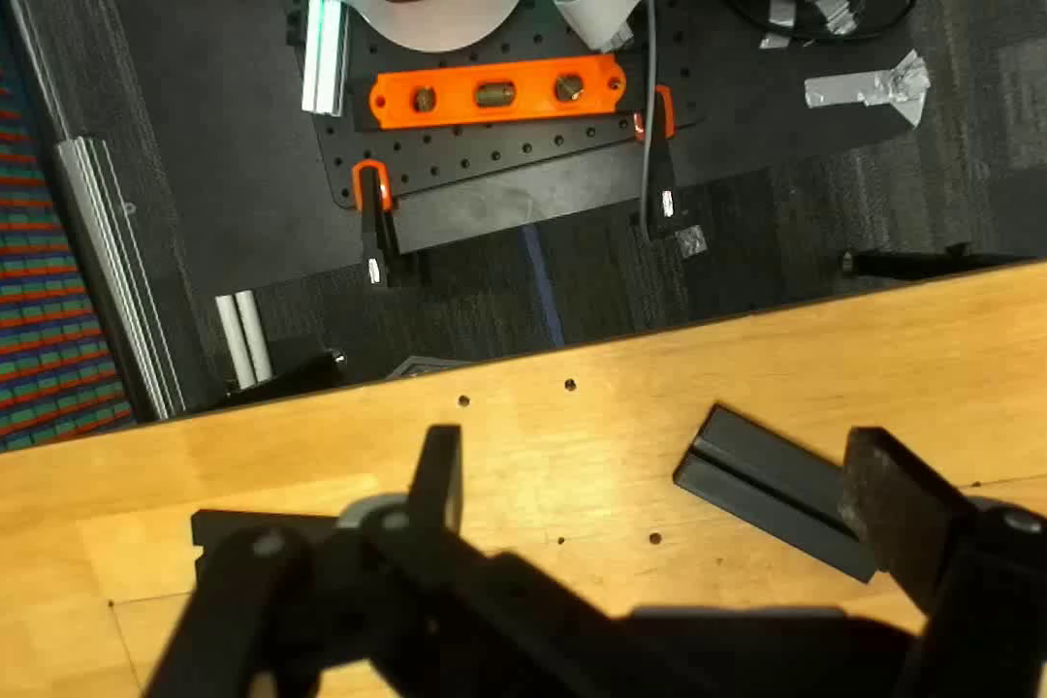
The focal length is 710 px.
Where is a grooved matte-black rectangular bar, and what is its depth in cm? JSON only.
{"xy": [747, 471], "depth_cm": 48.7}
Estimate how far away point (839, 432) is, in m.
0.497
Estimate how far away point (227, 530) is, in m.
0.576
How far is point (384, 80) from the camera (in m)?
0.540
